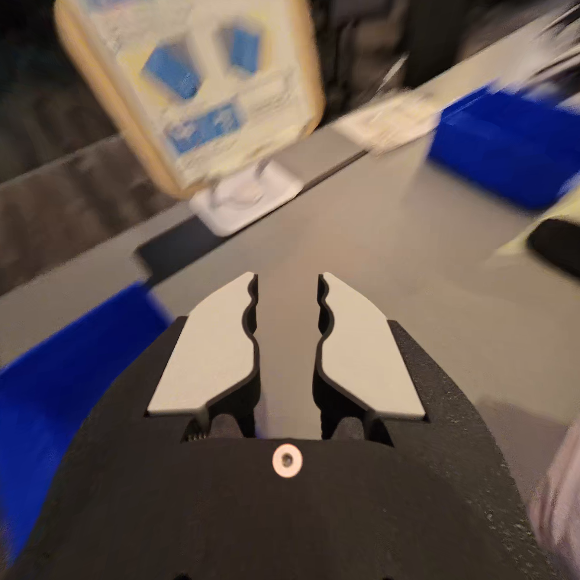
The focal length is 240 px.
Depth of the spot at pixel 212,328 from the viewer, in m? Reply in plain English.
About 0.088 m.
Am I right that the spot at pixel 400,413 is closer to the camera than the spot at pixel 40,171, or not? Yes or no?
yes
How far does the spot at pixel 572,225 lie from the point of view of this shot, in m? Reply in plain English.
0.456 m or so.
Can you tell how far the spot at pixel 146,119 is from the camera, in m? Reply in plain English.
It's 0.326 m away.
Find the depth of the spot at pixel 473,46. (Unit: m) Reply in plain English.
It's about 2.730 m away.
